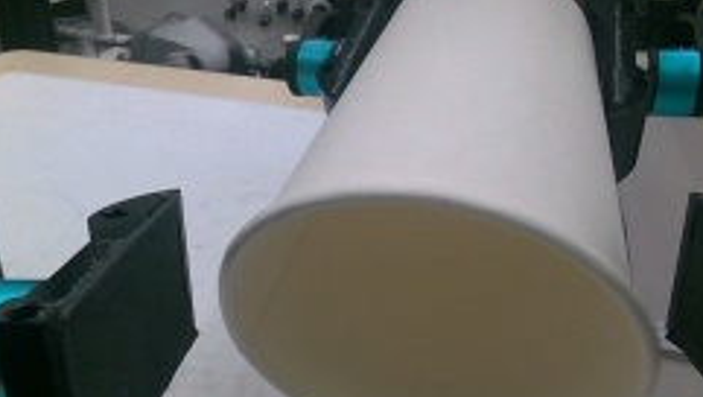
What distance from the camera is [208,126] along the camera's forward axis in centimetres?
51.8

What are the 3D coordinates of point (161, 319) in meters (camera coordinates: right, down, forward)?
(-0.028, 0.018, 0.093)

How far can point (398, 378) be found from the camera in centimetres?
10.7

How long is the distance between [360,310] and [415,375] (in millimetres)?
16

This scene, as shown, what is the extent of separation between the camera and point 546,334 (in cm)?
9.4

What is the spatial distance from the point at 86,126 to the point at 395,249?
1.531 feet

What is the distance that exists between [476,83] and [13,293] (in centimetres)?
7.7

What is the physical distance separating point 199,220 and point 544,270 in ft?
1.08

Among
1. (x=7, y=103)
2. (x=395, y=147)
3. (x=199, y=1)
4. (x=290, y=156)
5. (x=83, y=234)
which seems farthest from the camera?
(x=199, y=1)

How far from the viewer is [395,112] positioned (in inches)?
3.67

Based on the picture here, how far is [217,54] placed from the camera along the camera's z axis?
2.04 m

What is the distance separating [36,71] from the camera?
1.989 ft

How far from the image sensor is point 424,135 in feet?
0.31

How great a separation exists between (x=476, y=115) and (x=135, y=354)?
0.202 feet

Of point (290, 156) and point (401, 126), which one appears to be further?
point (290, 156)

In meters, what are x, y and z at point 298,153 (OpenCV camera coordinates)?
(-0.040, -0.034, 0.486)

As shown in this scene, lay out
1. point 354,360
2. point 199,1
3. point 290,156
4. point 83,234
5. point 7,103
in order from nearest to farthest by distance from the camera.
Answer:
1. point 354,360
2. point 83,234
3. point 290,156
4. point 7,103
5. point 199,1

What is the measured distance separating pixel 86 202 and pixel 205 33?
1.79 m

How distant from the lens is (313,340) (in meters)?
0.11

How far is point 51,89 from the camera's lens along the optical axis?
22.41 inches

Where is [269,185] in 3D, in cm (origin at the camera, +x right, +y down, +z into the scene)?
(-5.6, -0.9, 44.0)

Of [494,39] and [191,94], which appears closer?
[494,39]

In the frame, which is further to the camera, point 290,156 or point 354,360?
point 290,156
